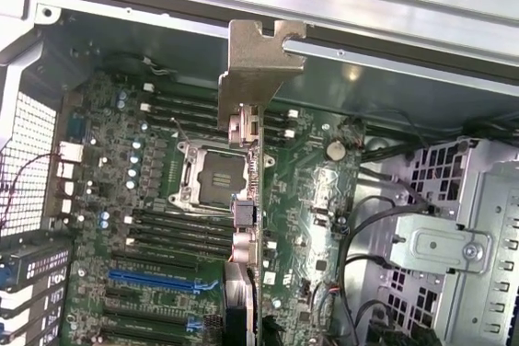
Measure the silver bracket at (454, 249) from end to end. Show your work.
Real size ≈ 8.7 cm
Opposite edges: (393, 238), (488, 255)
Apparent size = √((488 - 393)² + (255 - 238)²) = 97 px
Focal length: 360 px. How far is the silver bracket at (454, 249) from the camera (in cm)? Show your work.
Depth = focal length · real size / apparent size = 360 · 8.7 / 97 = 32.3 cm
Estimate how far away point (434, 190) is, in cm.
35.3
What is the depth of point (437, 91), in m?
0.265
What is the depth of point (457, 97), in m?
0.269
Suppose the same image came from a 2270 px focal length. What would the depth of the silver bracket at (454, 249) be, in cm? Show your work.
Depth = focal length · real size / apparent size = 2270 · 8.7 / 97 = 203.6 cm
